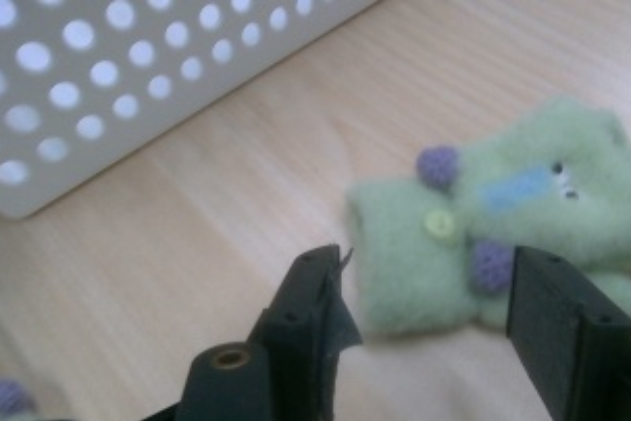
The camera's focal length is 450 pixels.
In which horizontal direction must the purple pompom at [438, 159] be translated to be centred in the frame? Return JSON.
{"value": "left"}
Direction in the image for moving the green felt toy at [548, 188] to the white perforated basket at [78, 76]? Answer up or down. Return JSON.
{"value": "up"}
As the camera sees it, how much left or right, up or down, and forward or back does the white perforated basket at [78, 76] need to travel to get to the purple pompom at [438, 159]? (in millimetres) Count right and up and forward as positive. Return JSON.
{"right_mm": 124, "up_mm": -27, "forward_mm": 10}
